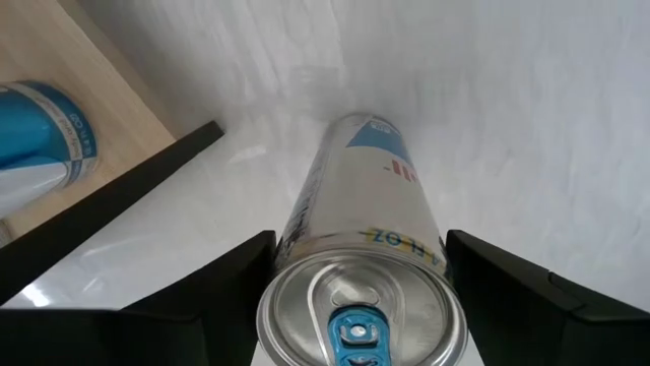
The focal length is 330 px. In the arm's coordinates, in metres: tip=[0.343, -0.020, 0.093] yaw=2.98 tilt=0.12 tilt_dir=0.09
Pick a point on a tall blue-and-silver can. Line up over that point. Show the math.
Tall blue-and-silver can: at (358, 253)
Going straight down, the gripper lands at: (358, 243)
Offset right in the picture ≈ 0.000 m
Offset up in the picture ≈ 0.016 m (measured parallel to the ground, though from here the point appears below the landing spot)
Picture right, in the arm's axes = (cos(yaw), sin(yaw)) = (cos(2.98), sin(2.98)) = (-0.987, 0.161)
Picture up, in the arm's axes = (-sin(yaw), cos(yaw)) = (-0.161, -0.987)
Move = offset right · picture right + offset up · picture up = 0.000 · (-0.987, 0.161) + 0.016 · (-0.161, -0.987) = (-0.003, -0.016) m
Target = tip + move = (0.343, -0.020) + (-0.003, -0.016) = (0.340, -0.036) m
Distance to move = √((-0.003)² + (-0.016)²) = 0.016 m
Already lined up (within 0.02 m)? 0.016 < 0.02, so yes
